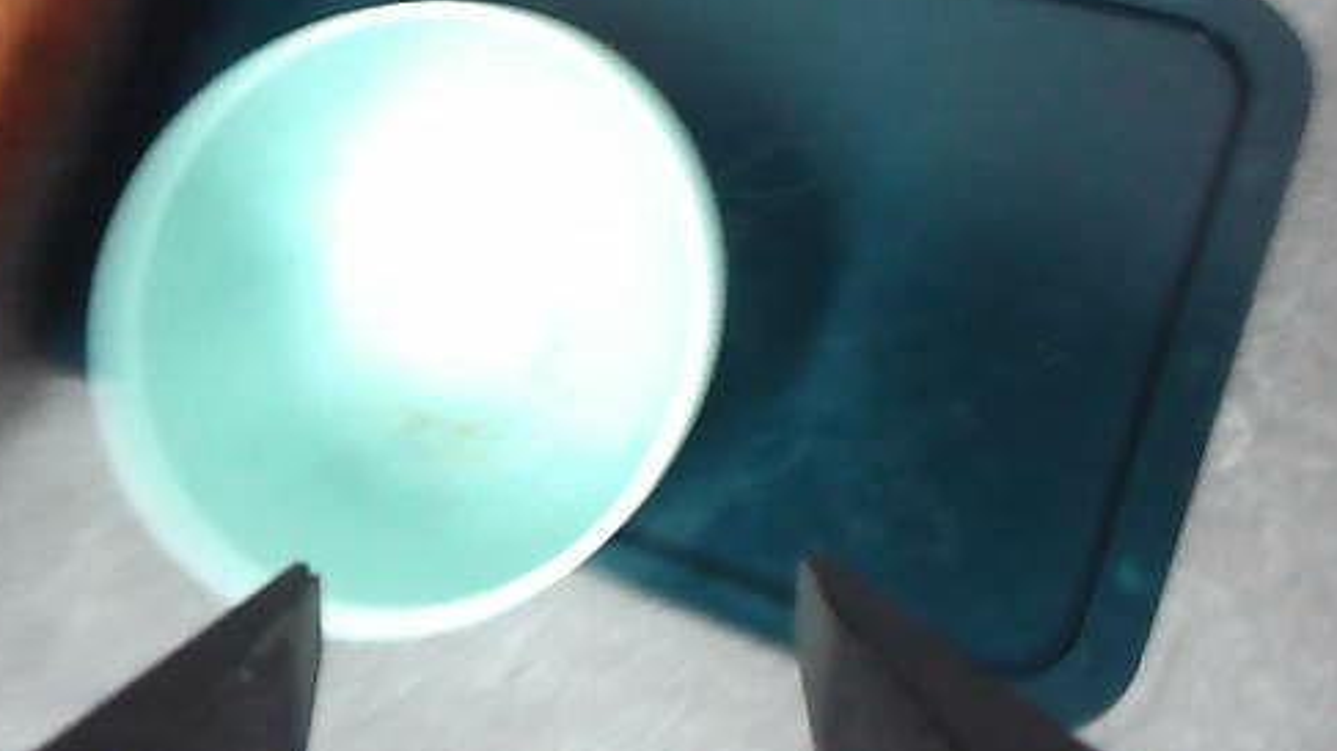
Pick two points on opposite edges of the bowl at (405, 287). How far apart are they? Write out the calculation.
Physical size ≈ 12.3 cm
Edges: (405, 4), (405, 636)
Size in the image = 636 - 4 = 632 px
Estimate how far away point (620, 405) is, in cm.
25.6
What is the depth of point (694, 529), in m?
0.268
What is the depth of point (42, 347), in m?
0.316
